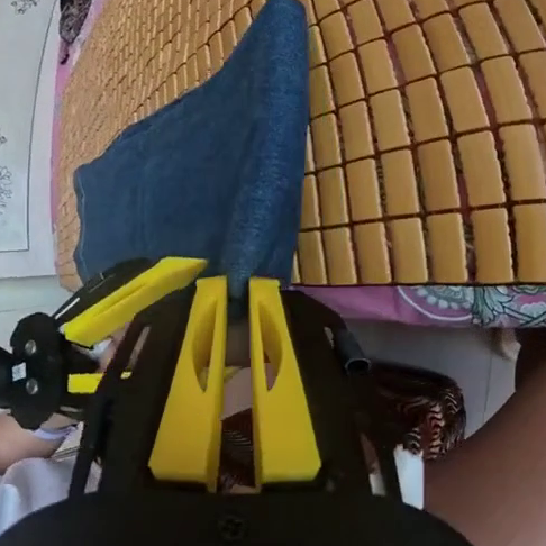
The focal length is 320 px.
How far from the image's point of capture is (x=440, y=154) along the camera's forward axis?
0.510 feet

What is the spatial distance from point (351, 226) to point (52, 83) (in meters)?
1.569

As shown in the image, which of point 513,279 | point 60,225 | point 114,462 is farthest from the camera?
point 60,225

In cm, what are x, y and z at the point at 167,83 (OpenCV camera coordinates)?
(-13.3, -25.3, 35.9)

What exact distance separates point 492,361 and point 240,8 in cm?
71.7

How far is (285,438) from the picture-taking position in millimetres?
64

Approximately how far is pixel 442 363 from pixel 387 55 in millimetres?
636

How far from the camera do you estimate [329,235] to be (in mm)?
212

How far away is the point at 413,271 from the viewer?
0.576 ft

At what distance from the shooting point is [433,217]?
16.3 centimetres

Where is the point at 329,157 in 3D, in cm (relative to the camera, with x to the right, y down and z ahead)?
(4.0, -7.8, 20.5)

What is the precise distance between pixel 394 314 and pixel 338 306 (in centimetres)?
4.2

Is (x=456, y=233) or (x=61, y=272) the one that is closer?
(x=456, y=233)

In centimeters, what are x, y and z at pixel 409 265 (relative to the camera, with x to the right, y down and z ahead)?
(8.0, -0.4, 17.7)

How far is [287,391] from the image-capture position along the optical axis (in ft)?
0.245

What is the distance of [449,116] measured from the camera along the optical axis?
14.8 centimetres

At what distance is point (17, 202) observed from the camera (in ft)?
3.297

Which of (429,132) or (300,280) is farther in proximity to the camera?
(300,280)

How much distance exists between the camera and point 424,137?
0.526 ft

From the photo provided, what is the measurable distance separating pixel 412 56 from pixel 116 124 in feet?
1.730

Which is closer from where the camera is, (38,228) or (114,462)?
(114,462)

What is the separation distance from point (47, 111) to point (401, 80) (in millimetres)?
1505

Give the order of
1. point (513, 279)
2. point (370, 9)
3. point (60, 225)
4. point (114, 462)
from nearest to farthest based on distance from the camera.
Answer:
point (114, 462) < point (513, 279) < point (370, 9) < point (60, 225)
